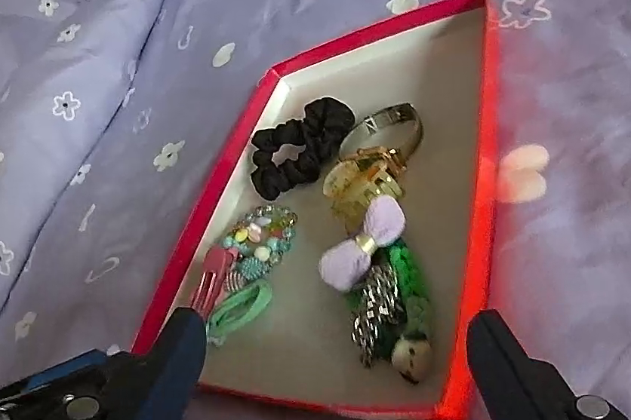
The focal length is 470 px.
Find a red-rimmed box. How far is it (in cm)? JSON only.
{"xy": [433, 58], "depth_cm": 32.1}
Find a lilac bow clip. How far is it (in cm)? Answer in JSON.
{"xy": [349, 259], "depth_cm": 20.8}
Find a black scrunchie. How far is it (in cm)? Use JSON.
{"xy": [320, 133], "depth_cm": 32.7}
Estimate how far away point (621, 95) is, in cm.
20.5
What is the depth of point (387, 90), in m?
0.332
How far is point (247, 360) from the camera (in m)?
0.243
